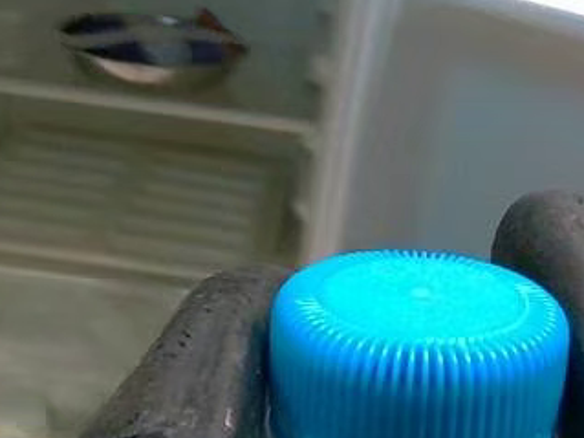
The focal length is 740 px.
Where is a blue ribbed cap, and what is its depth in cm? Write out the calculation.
Position in the image: (418, 363)
Edge pixels: (271, 369), (561, 391)
Apparent span = √((561 - 271)² + (391 - 369)²) = 291 px
Real span ≈ 2.8 cm
Distance from the camera = focal length × real span / apparent span = 740 × 2.8 / 291 = 7.1 cm
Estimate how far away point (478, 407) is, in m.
0.064
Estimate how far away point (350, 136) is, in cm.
35.8
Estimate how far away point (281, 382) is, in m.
0.073
